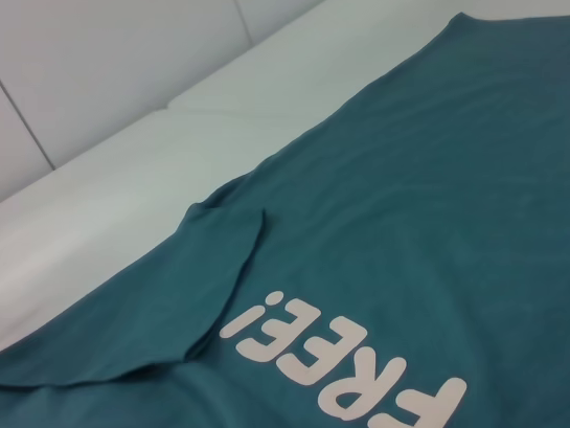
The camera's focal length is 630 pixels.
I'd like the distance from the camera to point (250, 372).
374 mm.
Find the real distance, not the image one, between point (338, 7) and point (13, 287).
I'd say 702 mm.
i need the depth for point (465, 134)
I'd say 531 mm.
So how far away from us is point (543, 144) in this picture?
Depth: 473 mm.
